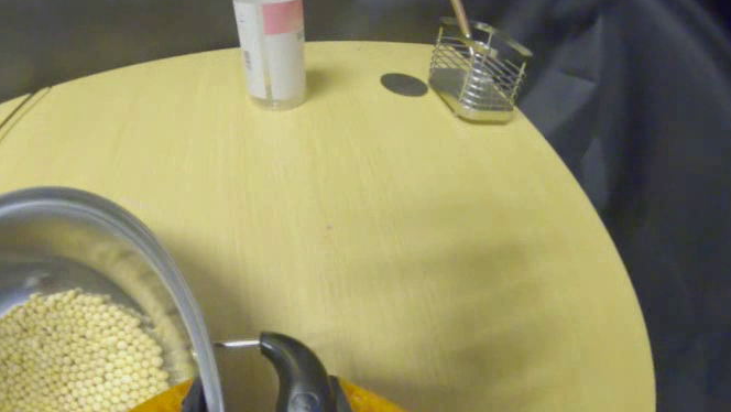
### I need to know which of pixel column 172, row 229 and pixel column 491, row 55 is farther from the camera.
Pixel column 491, row 55

### When you look at this photo, can you tell me which of the two, pixel column 525, row 230 or pixel column 346, row 108, is positioned farther away from the camera that took it?
Pixel column 346, row 108

### Relative to the camera, is pixel column 328, row 261 nearer than pixel column 516, row 209? Reply YES or NO.
YES

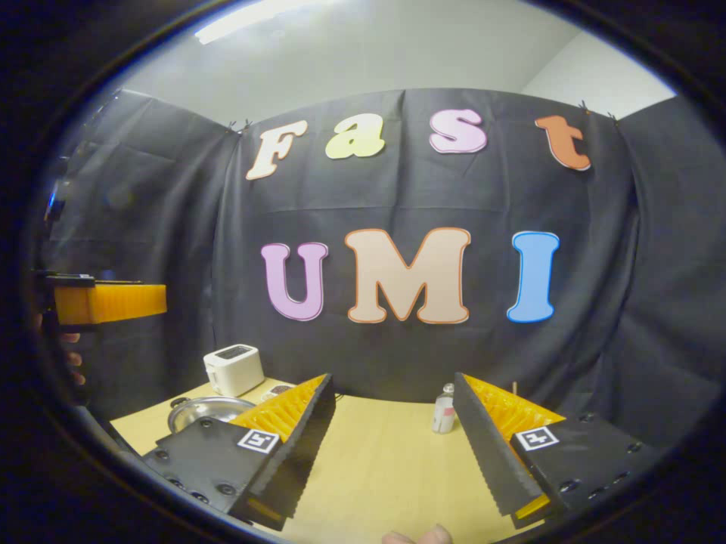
### When you look at this photo, can you tell me which of the two, pixel column 299, row 140 or pixel column 485, row 140, is positioned farther away from the camera that took it?
Pixel column 299, row 140

### Relative to the camera, is pixel column 575, row 369 nearer than pixel column 286, row 109? Reply YES or NO.
YES

